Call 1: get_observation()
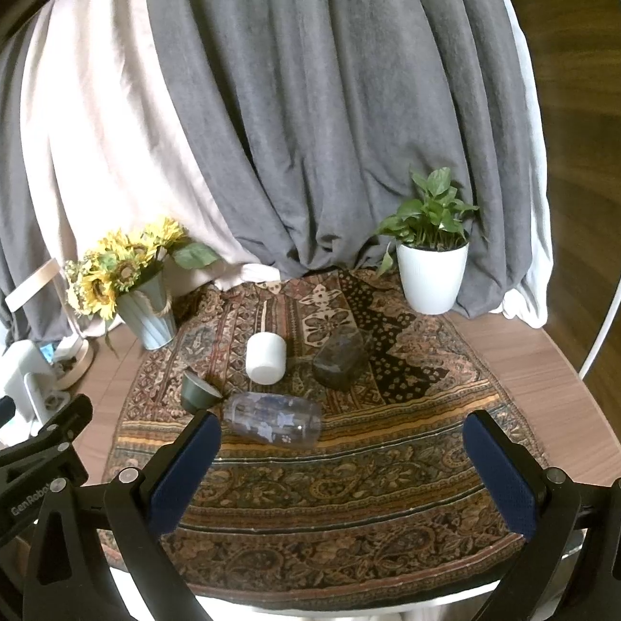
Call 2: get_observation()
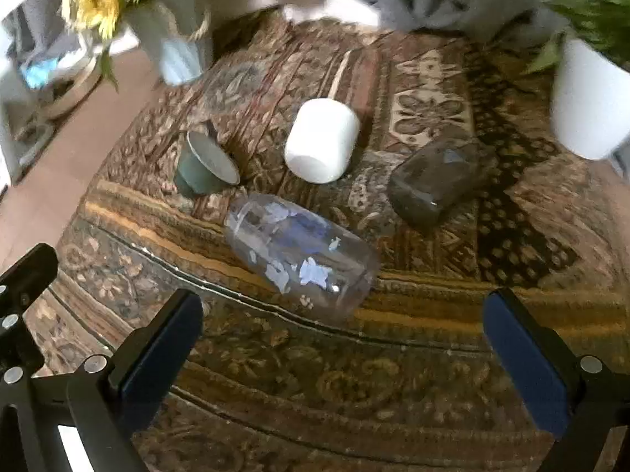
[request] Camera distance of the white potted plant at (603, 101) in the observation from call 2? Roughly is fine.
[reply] It's about 11 inches away.
